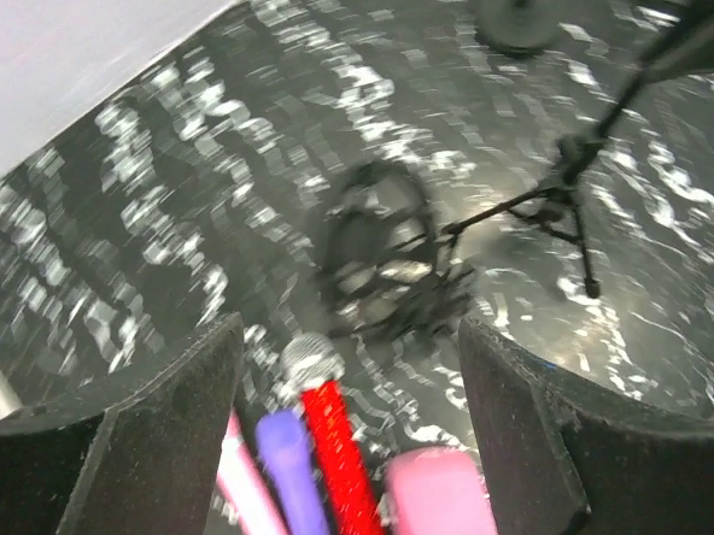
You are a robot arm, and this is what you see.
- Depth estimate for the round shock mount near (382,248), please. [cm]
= 51.4
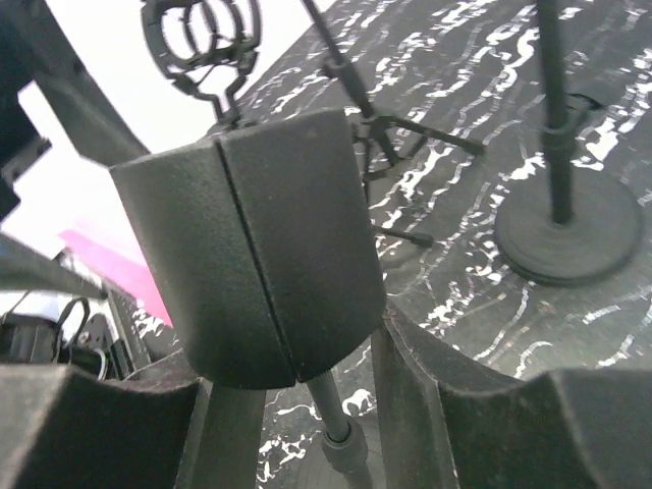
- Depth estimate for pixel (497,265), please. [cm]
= 36.8
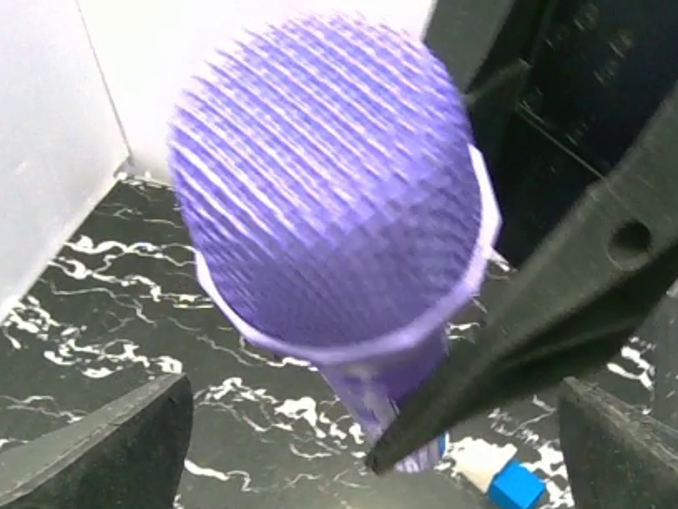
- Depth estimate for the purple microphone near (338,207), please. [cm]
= 8.2
